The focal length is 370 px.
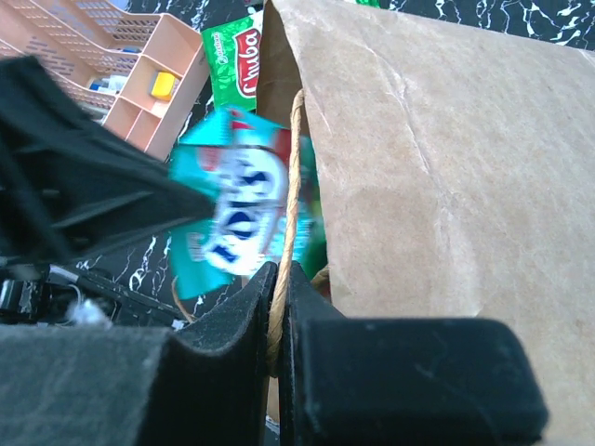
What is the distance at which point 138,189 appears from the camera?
19.2 cm

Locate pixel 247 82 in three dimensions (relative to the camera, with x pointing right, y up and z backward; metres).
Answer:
(-0.080, 0.230, -0.581)

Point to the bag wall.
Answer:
(446, 149)

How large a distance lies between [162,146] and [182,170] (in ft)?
1.510

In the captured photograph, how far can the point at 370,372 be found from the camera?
0.031 meters

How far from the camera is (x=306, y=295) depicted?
4.00 inches

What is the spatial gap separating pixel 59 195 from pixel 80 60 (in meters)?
0.711

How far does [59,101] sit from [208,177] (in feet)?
0.276

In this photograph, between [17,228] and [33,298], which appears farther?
[33,298]

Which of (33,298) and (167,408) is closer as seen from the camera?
(167,408)

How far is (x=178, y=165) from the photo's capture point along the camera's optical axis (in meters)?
0.193

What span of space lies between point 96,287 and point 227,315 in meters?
0.597

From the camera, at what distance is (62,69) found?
0.723m

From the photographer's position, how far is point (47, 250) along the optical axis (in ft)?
0.617

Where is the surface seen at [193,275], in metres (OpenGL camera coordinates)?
(-0.064, -0.030, -0.223)

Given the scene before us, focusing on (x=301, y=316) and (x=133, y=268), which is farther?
(x=133, y=268)

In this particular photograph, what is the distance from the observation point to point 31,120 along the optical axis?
0.538ft

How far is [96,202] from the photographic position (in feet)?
0.631
